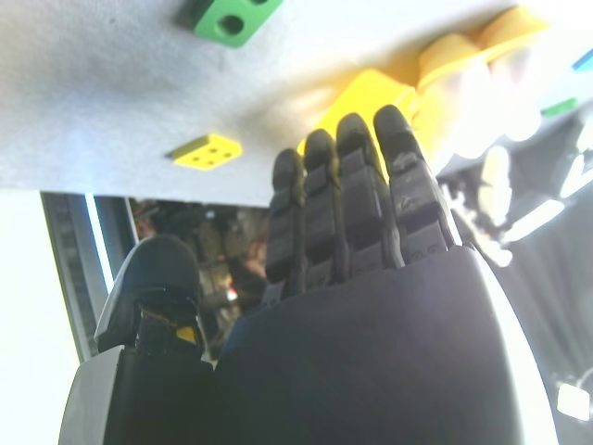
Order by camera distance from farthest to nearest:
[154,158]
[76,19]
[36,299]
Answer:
1. [36,299]
2. [154,158]
3. [76,19]

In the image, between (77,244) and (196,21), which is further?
(77,244)

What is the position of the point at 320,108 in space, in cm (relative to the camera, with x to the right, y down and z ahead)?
(0.3, -10.1, 24.0)

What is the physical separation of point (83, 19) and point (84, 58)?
0.88 inches

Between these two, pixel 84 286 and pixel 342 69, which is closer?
pixel 342 69

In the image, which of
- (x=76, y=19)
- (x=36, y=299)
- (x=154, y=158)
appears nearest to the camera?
(x=76, y=19)

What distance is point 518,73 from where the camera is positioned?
0.186m

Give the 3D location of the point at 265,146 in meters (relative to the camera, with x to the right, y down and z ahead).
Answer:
(-0.047, -0.083, 0.281)

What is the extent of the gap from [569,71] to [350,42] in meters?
0.301

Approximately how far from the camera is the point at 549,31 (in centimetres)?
17.5

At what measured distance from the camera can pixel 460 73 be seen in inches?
7.35

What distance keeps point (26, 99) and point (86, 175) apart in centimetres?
9.7

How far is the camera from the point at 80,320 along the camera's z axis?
1.217 feet

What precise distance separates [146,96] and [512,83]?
0.219 metres

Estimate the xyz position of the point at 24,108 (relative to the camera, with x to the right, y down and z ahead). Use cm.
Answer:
(-14.4, -6.3, 14.5)

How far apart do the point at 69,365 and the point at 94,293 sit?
0.287 feet

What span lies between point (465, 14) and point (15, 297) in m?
0.488

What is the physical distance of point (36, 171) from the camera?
202mm

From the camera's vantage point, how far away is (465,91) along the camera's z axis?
0.191 meters

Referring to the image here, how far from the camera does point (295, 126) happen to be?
0.259 m

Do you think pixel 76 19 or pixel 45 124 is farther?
pixel 45 124

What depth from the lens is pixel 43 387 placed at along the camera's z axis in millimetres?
328

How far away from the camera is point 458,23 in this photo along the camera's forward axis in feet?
0.610
